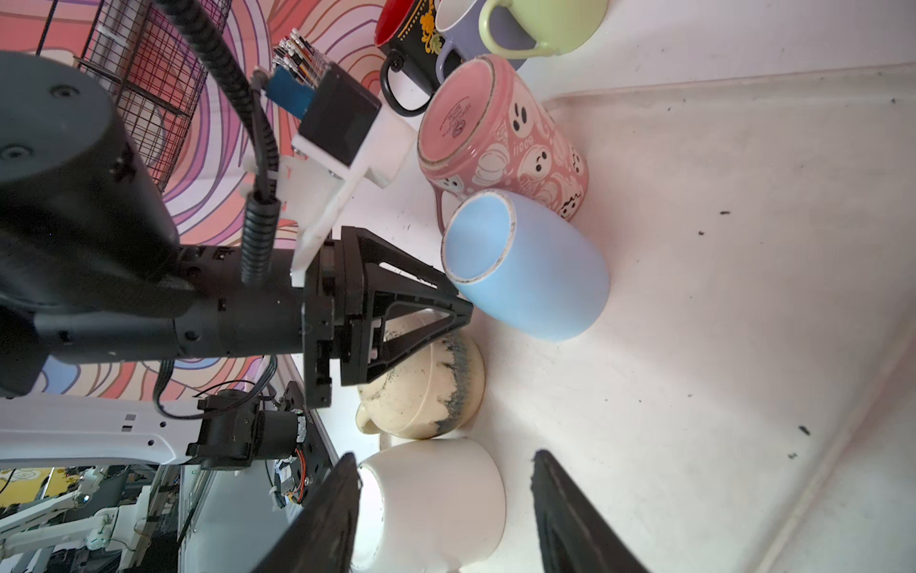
<question>Using the usual image convention with the origin at the top-left corner, which has a greater row index: the black mug @ (408,40) or the blue mug @ (520,261)?</question>
<answer>the blue mug</answer>
<question>If a second camera were placed far out along the first camera's view direction, facing back at it, which object would it see as more distant, the blue mug @ (520,261) or the black mug @ (408,40)?</question>
<answer>the blue mug</answer>
